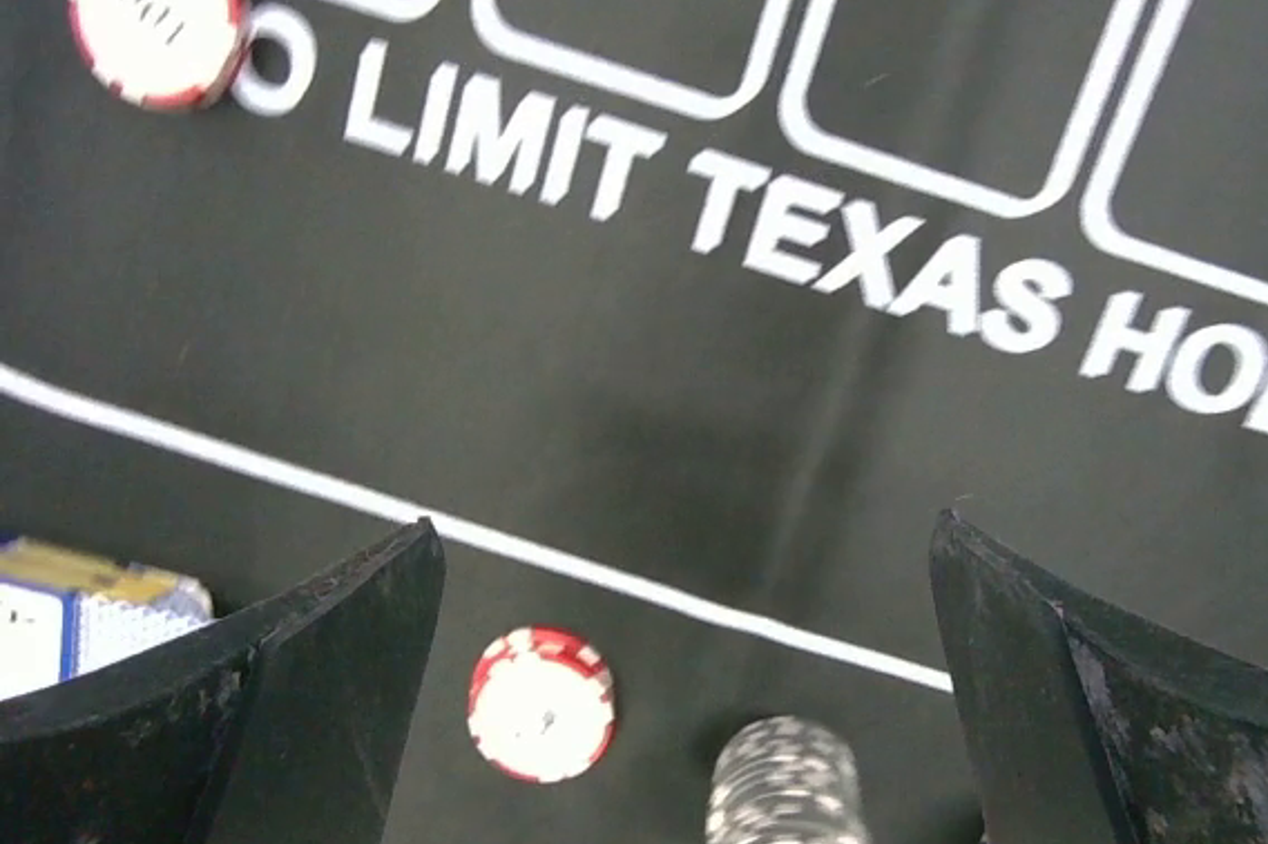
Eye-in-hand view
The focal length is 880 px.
Query: If the white chip at pixel [157, 7] were moved to the other side of the red-edged chip at pixel [543, 688], which way would it travel in the picture, right or left?
Result: right
Query: Reading the picture as a north-up map, is the red-edged chip at pixel [543, 688] further south than the white chip at pixel [157, 7]?
Result: yes
Query: Taking error as where the robot ended minus where it should be, in image x increasing rightward: if it should be at the white chip at pixel [157, 7] but ended at the red-edged chip at pixel [543, 688], is the error negative or positive?
Result: positive
